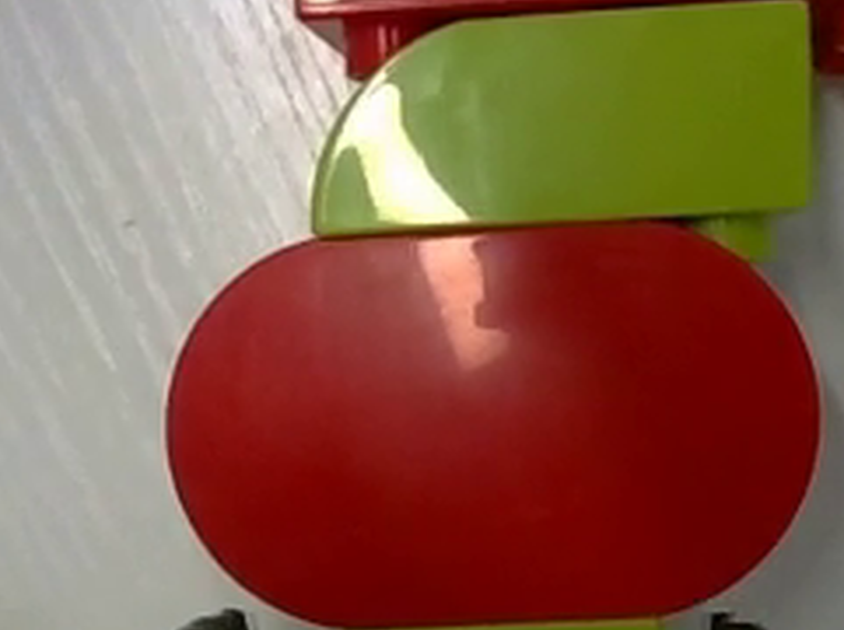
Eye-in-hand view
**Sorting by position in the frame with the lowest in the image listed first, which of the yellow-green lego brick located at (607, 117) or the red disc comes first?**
The red disc

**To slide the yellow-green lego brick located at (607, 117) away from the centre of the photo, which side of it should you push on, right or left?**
Left

